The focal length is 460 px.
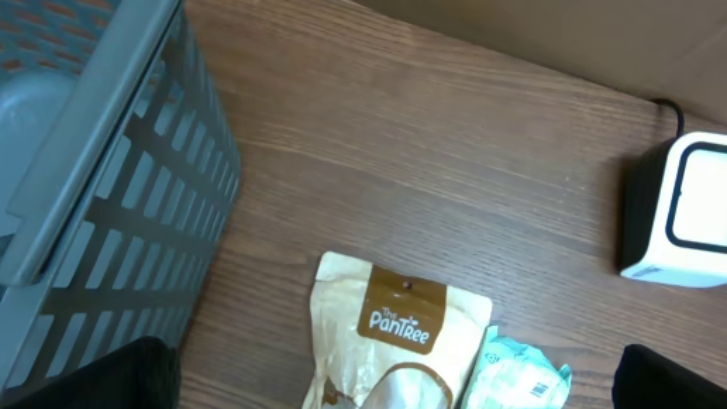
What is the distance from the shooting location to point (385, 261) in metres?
0.411

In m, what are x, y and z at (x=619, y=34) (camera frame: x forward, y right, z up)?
(0.383, 0.223, 0.148)

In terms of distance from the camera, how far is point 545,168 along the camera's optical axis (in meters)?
0.429

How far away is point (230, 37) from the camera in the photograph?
458 millimetres

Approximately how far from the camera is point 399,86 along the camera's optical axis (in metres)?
0.447

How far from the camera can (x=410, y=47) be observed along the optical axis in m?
0.457

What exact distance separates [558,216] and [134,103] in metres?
0.374

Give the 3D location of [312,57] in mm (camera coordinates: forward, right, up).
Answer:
(454, -50, 145)

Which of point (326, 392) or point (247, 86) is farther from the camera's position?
point (247, 86)

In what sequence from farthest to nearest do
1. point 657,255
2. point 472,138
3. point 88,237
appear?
point 472,138, point 657,255, point 88,237

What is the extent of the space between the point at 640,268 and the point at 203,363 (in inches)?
14.89

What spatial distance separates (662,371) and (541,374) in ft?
1.069

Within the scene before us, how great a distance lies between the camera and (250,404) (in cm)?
38.6

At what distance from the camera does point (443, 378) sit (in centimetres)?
37.1

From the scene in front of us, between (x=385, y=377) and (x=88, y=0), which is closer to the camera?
(x=88, y=0)

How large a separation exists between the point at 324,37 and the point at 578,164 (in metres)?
0.279

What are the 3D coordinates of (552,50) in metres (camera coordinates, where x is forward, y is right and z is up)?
(0.432, 0.185, 0.150)

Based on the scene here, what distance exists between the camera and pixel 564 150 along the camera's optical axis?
0.433 meters

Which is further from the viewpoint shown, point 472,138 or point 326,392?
point 472,138

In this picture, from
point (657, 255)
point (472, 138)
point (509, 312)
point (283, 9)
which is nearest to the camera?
point (657, 255)

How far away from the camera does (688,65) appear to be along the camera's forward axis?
0.385 metres

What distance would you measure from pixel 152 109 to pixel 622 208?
0.403 m

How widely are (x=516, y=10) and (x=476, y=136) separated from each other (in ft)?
0.385
